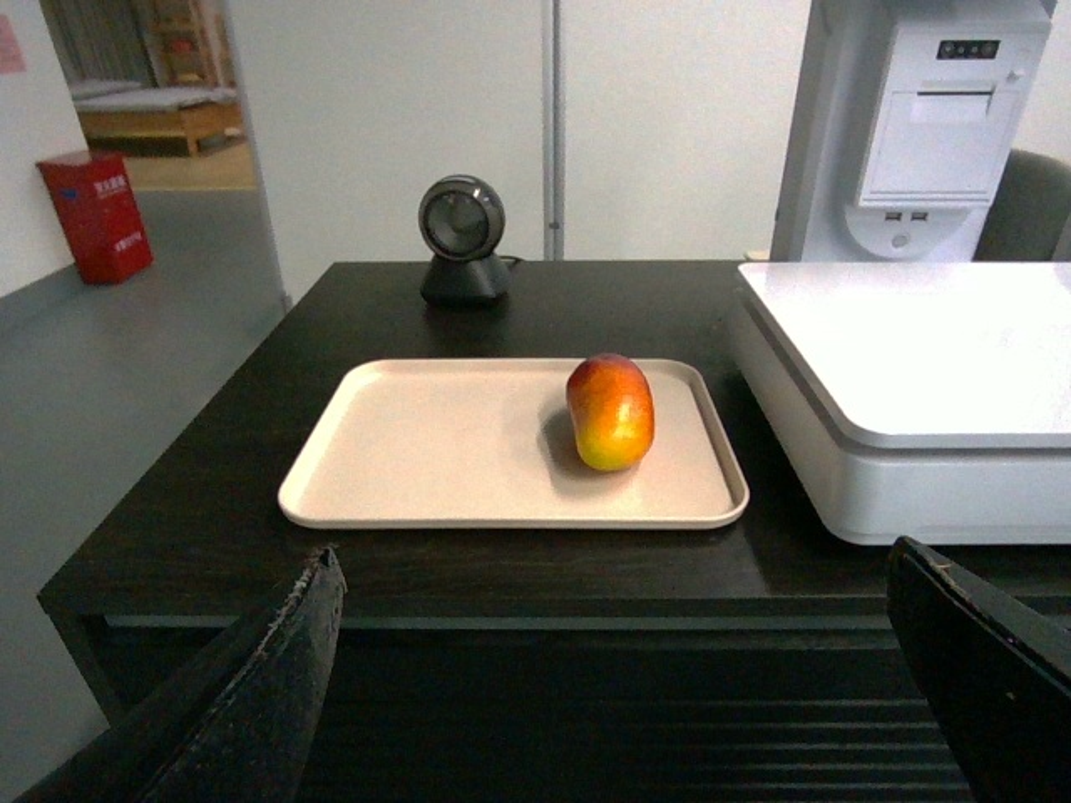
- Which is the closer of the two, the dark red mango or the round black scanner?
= dark red mango
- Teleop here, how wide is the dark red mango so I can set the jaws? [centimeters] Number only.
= 5.7
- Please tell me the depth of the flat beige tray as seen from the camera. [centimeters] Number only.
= 49.5
